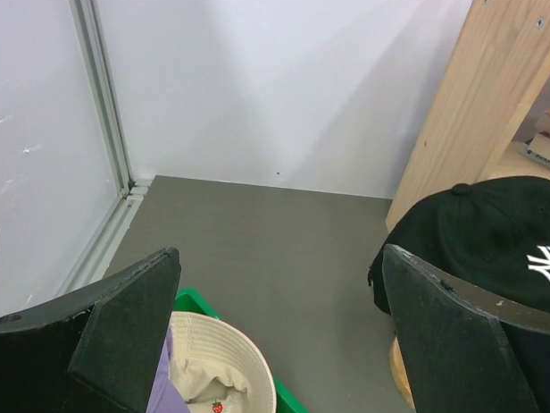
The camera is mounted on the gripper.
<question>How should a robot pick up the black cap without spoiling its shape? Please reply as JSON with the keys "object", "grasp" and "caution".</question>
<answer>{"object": "black cap", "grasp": "pinch a fold of the fabric or the edge gently", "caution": "avoid crushing the crown or pulling on the white embroidered logo"}</answer>
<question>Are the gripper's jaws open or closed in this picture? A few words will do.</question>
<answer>Open, jaws spread apart</answer>
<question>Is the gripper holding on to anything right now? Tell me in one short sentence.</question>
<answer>No, there is nothing held between the gripper's jaws.</answer>
<question>Where along the depth axis is the spot located at (224,369), counting from the camera?</question>
<answer>Approx. 43.4 centimetres</answer>
<question>Estimate how far from the lens the black cap located at (487,235) is.</question>
<answer>Approx. 33.3 centimetres</answer>
